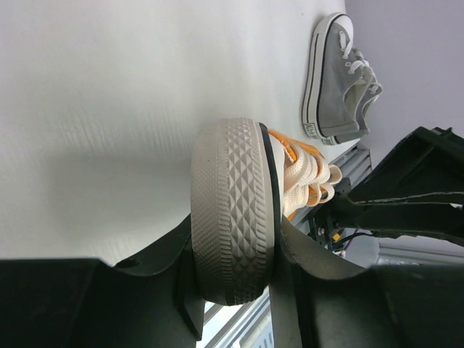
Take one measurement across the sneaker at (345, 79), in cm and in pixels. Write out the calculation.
True span ≈ 9.5 cm
Edges: (308, 74), (367, 83)
Apparent span = sqrt((367 - 308)^2 + (83 - 74)^2) = 60 px
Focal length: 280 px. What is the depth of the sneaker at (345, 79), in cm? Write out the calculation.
Distance = focal length * true span / apparent span = 280 * 9.5 / 60 = 44.3 cm
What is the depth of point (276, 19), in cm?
39.0
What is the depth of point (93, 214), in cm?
19.0
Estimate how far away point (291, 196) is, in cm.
18.4
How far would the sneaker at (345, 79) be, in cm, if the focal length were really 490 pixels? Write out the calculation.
Distance = focal length * true span / apparent span = 490 * 9.5 / 60 = 77.6 cm
